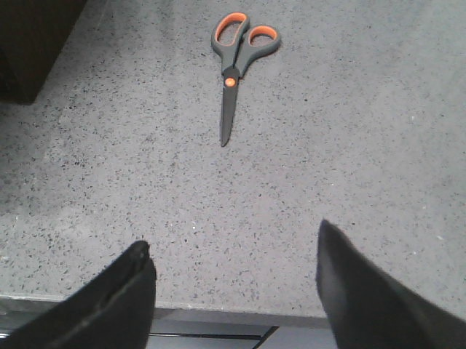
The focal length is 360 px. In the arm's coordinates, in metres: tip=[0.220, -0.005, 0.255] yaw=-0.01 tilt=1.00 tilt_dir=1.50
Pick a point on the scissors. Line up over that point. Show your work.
Scissors: pixel (238, 54)
Where the gripper would land: below the picture
Error right in the picture ≈ 0.017 m
Error up in the picture ≈ 0.295 m
Picture right, in the arm's axes = (cos(yaw), sin(yaw)) = (cos(-0.01), sin(-0.01)) = (1.000, -0.010)
Picture up, in the arm's axes = (-sin(yaw), cos(yaw)) = (0.010, 1.000)
Move = error right * picture right + error up * picture up = 0.017 * (1.000, -0.010) + 0.295 * (0.010, 1.000) = (0.020, 0.295) m
Target = tip + move = (0.220, -0.005) + (0.020, 0.295) = (0.240, 0.290) m
Length of the move = sqrt(0.020^2 + 0.295^2) = 0.296 m
Lined up before the move (within 0.02 m)? 0.296 >= 0.02, so no
